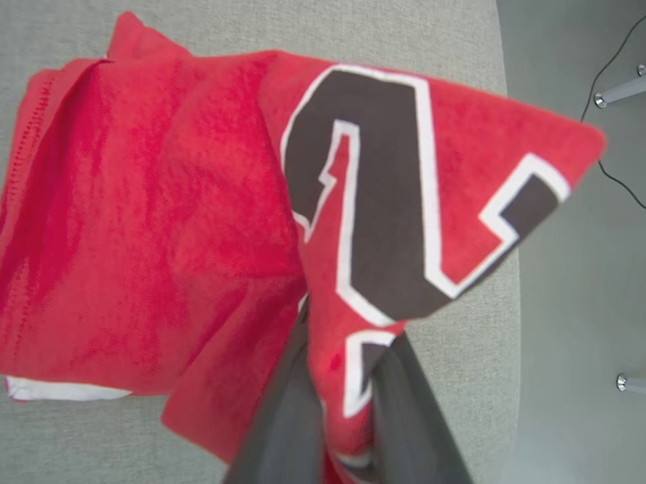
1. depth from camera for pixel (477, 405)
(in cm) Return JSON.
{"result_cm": 22.3}
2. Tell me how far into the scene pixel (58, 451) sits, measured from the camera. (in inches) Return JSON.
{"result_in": 6.6}
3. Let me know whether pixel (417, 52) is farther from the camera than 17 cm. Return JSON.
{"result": true}
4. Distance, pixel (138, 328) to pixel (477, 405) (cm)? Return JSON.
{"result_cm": 21.5}
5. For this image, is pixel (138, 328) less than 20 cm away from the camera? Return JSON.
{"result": true}
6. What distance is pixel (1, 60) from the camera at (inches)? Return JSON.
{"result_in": 6.6}
